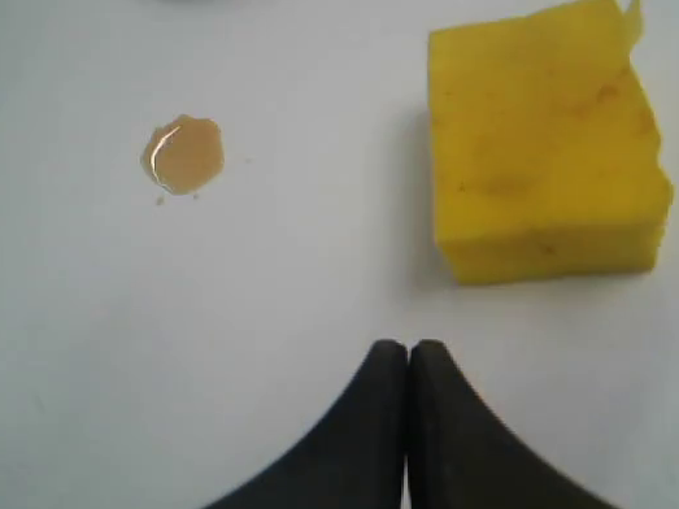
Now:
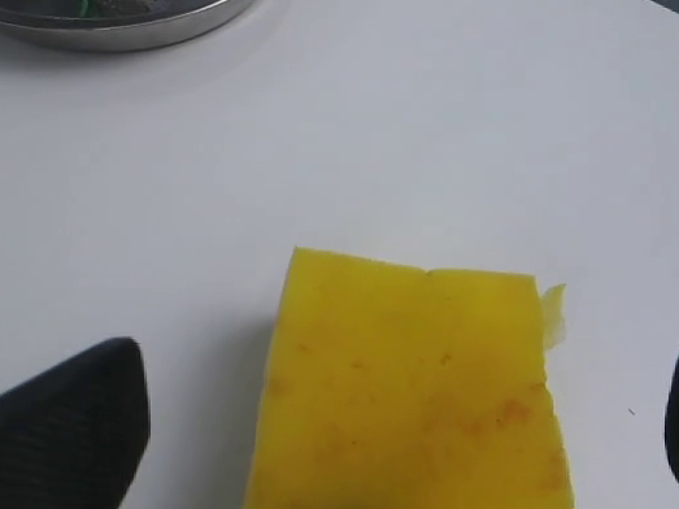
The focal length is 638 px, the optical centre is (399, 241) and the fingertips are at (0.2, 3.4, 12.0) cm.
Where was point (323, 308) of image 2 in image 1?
[457, 65]
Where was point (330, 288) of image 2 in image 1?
[459, 51]
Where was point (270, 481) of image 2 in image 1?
[446, 176]
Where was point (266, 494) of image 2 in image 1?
[445, 183]
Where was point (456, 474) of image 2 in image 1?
[570, 142]
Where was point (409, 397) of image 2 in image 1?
[528, 104]
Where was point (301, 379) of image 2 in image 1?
[452, 113]
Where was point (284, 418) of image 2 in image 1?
[446, 139]
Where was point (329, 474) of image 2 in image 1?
[482, 164]
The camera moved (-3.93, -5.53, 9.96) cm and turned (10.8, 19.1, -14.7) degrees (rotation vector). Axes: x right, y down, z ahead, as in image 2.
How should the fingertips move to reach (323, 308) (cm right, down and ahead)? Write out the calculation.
In image 1: (457, 65)
Lens distortion: small
Without the rotation = (457, 65) rotated by (-10.8, -19.1, 14.7) degrees = (272, 180)
Shift in y = 180 - 308 = -128 px
Pixels from centre = 180 - 241 = -61 px
Depth = (focal length * move down - pixels from centre * move ahead) / shift = (638 * (-5.53) - (-61) * 9.96) / (-128) = (-3528.14 - (-607.56)) / (-128) = -2920.58 / (-128) = 22.8 cm
Right of the camera = (x - centre x) * depth / focal length = (323 - 399) * 22.8 / 638 = -2.7 cm
Down from the camera = (y - centre y) * depth / focal length = (308 - 241) * 22.8 / 638 = 2.4 cm
Offset = (right, down, depth) - fingertips = (-2.7, 2.4, 22.8) - (0.2, 3.4, 12.0) = (-2.9, -1.0, 10.8) cm
Between the fingers? no
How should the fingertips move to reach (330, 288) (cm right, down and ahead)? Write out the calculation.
In image 1: (459, 51)
Lens distortion: small
Without the rotation = (459, 51) rotated by (-10.8, -19.1, 14.7) degrees = (277, 168)
Shift in y = 168 - 288 = -120 px
Pixels from centre = 168 - 241 = -73 px
Depth = (focal length * move down - pixels from centre * move ahead) / shift = (638 * (-5.53) - (-73) * 9.96) / (-120) = (-3528.14 - (-727.08)) / (-120) = -2801.06 / (-120) = 23.3 cm
Right of the camera = (x - centre x) * depth / focal length = (330 - 399) * 23.3 / 638 = -2.5 cm
Down from the camera = (y - centre y) * depth / focal length = (288 - 241) * 23.3 / 638 = 1.7 cm
Offset = (right, down, depth) - fingertips = (-2.5, 1.7, 23.3) - (0.2, 3.4, 12.0) = (-2.7, -1.7, 11.3) cm
Between the fingers? no
